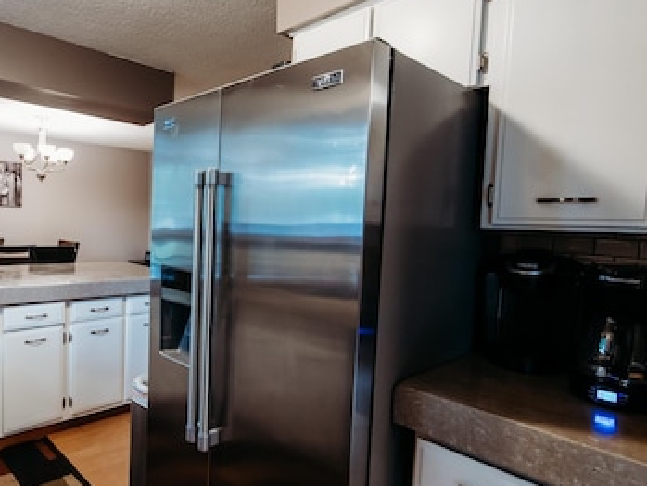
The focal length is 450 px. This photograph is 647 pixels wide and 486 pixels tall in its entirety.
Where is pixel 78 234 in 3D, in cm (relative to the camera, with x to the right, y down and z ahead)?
(-407, -14, 681)

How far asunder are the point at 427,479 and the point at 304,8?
5.41 feet

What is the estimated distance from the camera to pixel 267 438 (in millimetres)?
1253

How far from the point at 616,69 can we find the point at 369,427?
42.2 inches

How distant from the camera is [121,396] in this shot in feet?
9.36

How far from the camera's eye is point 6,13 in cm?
215

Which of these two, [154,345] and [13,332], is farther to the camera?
[13,332]

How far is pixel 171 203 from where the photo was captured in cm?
152

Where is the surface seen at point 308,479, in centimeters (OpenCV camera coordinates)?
(-5, 62, 118)

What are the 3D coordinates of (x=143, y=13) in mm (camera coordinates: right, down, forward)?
(-964, -1206, 2270)

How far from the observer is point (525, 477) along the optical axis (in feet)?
3.57

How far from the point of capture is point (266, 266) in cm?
125

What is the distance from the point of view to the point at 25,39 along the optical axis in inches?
92.1

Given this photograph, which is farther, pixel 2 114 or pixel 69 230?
pixel 69 230

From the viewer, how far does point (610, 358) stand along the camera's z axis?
48.8 inches

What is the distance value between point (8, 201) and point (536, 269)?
6909mm

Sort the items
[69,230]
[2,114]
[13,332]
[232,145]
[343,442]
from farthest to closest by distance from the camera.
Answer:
[69,230]
[2,114]
[13,332]
[232,145]
[343,442]

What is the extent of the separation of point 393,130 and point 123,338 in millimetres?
2461

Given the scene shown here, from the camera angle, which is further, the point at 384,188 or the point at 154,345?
the point at 154,345

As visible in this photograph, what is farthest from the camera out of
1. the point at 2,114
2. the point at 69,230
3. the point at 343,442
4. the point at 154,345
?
the point at 69,230

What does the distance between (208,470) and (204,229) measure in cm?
78

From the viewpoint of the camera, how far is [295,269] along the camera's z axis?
119 cm

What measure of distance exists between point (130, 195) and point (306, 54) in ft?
21.7
